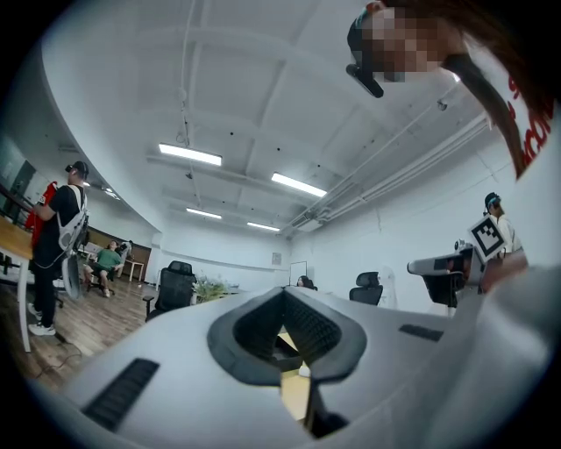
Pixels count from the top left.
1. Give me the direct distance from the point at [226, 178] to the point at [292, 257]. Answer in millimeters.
Approximately 4346mm.
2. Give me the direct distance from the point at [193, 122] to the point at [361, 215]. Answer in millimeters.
Approximately 4450mm.
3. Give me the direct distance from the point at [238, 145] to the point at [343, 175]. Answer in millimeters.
Approximately 2623mm.
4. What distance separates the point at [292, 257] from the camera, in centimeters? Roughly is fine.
I'd estimate 597cm.
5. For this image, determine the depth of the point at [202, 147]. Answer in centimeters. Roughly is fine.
258cm.
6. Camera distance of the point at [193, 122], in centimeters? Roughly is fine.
Estimated at 198cm.
